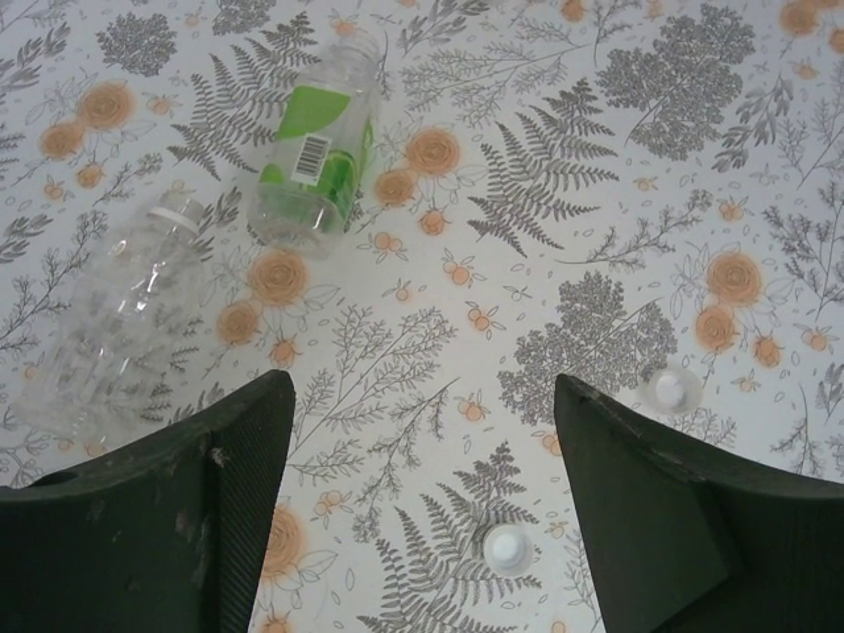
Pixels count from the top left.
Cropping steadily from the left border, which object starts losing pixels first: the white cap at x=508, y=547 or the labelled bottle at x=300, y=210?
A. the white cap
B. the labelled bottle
B
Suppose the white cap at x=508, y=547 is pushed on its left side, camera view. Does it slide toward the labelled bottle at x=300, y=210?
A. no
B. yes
A
